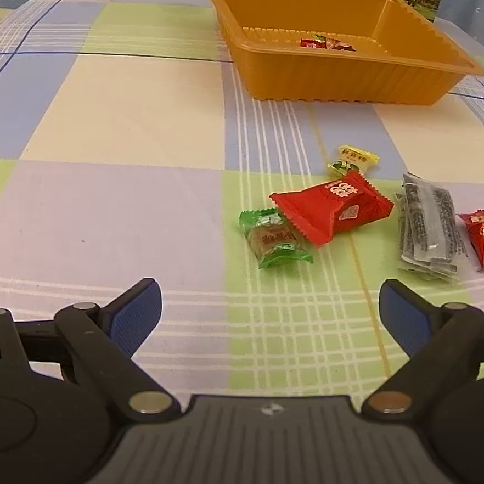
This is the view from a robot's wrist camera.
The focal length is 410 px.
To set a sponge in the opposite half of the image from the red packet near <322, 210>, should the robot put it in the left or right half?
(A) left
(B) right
A

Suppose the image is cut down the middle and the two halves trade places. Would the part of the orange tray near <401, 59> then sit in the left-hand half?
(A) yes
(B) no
A

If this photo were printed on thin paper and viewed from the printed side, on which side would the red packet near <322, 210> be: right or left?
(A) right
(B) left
A

